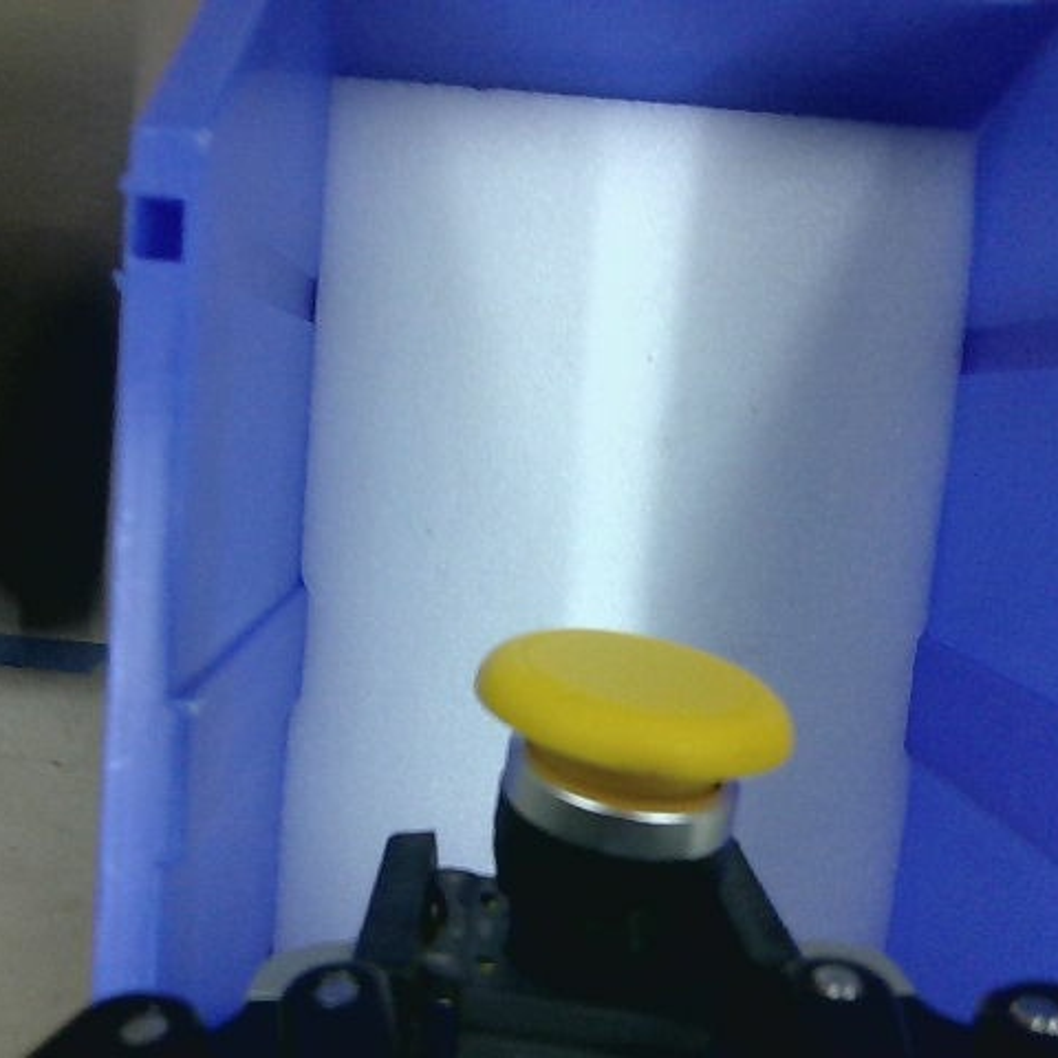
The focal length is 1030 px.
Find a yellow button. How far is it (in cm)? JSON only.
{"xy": [635, 717], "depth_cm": 13.4}
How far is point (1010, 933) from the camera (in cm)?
23.1
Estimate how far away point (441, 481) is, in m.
0.273
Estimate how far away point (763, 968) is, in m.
0.114
